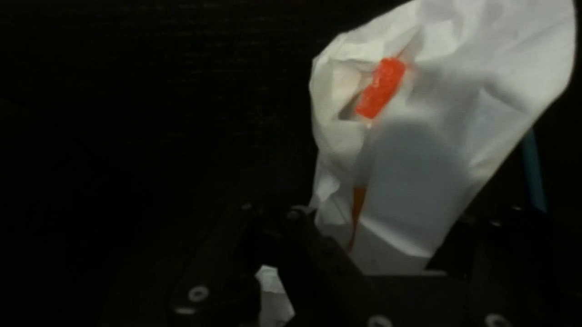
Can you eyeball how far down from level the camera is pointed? 60°
